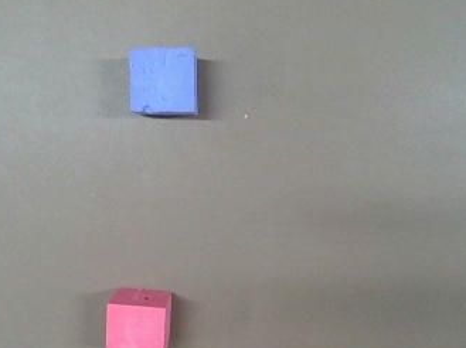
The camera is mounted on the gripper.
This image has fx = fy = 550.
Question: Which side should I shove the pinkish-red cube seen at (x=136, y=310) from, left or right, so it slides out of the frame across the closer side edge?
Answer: right

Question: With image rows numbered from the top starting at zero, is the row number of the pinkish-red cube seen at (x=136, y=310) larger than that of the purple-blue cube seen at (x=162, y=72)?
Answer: yes

